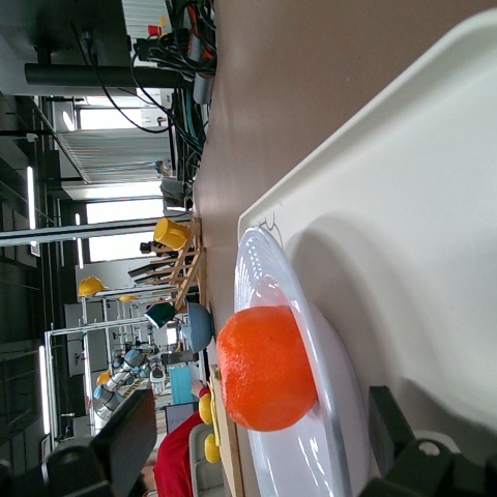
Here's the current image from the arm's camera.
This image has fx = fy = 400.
Input: Determine the left-right offset of the plate at 313,456 from the fingertips. I need it in cm. Reply in plain English.
Output: 2.8 centimetres to the right.
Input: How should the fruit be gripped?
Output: Gently, without squeezing hard
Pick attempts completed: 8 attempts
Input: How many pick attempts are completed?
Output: 8 pick attempts are completed.
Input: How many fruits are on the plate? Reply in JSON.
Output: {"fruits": 1}
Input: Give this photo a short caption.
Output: Orange on a white plate in a robotics lab
